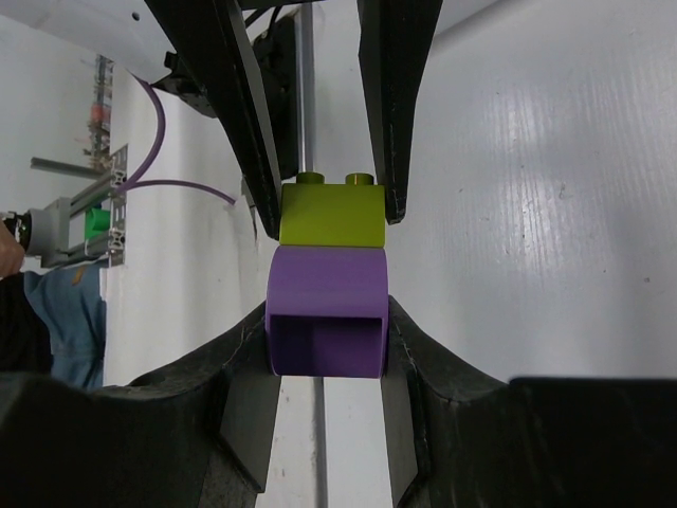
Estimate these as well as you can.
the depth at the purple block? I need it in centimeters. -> Maybe 10.7 cm.
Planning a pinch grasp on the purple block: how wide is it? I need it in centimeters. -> roughly 3.1 cm
